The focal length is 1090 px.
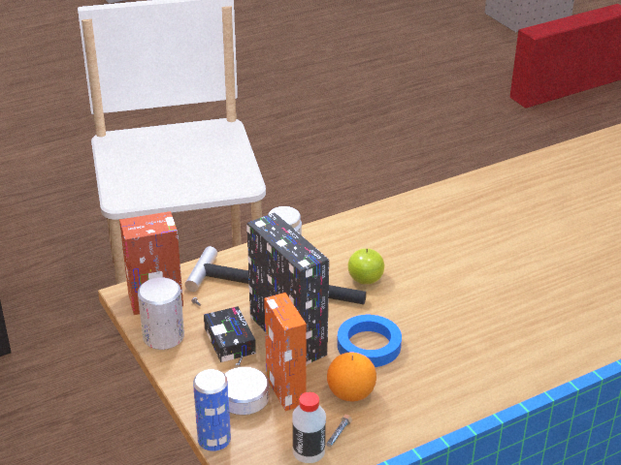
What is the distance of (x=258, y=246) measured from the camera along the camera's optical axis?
1.856 m

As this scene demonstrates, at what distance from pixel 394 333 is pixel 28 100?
2713mm

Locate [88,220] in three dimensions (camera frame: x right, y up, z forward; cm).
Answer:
(-72.9, 4.0, 358.1)

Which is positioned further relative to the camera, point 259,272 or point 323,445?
point 259,272

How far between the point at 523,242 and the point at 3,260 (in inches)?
72.91

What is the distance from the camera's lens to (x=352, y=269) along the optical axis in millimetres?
2039

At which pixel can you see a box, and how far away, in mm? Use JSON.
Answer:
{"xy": [229, 333], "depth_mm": 1901}

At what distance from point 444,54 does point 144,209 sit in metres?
2.106

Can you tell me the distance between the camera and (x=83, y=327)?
123.92 inches

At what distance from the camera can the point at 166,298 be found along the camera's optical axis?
185.8cm

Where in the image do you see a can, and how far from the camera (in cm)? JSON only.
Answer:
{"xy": [161, 313], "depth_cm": 186.2}

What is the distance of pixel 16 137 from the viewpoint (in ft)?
13.140

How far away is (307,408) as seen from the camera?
165.0 centimetres

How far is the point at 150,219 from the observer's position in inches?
76.30

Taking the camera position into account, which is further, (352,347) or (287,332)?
(352,347)

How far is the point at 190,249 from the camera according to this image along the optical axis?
345.5 centimetres

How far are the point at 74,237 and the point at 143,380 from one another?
0.721 m

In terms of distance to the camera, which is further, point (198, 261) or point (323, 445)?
point (198, 261)

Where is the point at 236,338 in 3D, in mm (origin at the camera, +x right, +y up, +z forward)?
(-129, -184, 1891)
